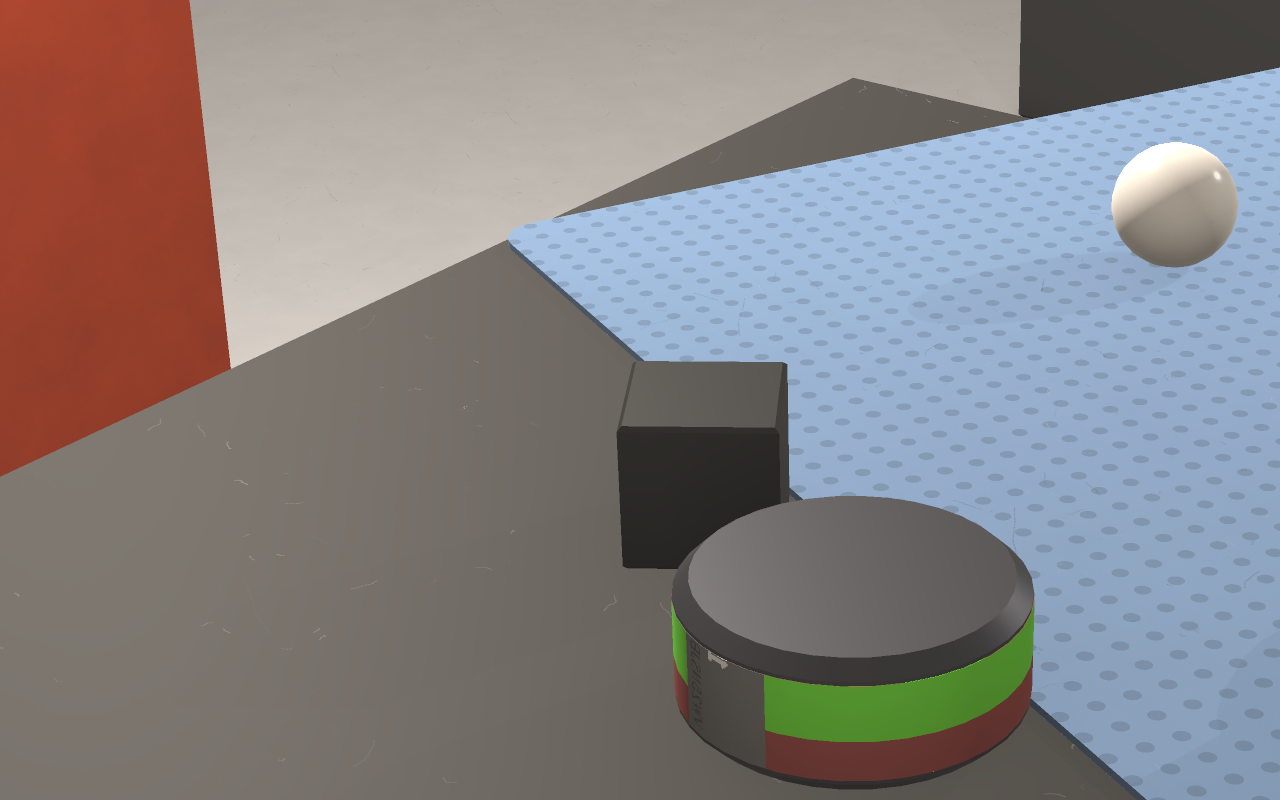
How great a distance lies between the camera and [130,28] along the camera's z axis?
1.909 metres

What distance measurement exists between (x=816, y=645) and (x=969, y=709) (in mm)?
38

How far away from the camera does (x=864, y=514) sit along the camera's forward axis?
67.9 centimetres

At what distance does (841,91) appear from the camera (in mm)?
1064

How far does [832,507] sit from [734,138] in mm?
361

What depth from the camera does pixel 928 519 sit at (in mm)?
675

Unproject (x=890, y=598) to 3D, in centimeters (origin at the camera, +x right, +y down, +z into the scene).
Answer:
(5.8, 4.6, 64.2)

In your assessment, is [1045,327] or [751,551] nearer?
[751,551]

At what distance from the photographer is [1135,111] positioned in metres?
1.026

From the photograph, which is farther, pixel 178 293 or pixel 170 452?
pixel 178 293

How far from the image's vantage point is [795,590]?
647mm

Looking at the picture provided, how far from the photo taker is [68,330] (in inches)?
76.20

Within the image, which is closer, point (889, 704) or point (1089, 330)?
point (889, 704)

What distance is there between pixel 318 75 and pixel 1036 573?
2.883 meters

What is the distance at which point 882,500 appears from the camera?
0.685 meters

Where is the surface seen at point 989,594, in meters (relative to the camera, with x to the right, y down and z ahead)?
(0.081, 0.045, 0.642)

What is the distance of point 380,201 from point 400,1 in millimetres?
736

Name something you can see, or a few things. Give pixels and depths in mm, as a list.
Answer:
- ball (1175,205): 870 mm
